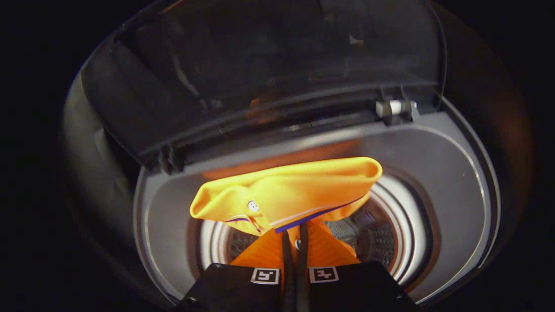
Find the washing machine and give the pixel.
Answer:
(447, 167)

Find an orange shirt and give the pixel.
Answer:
(291, 192)

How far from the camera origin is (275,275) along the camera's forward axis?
0.171 ft

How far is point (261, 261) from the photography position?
0.073 m

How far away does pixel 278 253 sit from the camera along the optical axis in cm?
8.4

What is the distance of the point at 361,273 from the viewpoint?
4.3 centimetres

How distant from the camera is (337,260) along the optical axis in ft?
0.220

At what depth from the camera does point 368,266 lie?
4.8 cm

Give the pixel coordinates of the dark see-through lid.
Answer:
(270, 56)

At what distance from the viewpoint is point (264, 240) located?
0.343 feet

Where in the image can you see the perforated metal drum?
(379, 240)

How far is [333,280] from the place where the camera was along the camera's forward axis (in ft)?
0.144
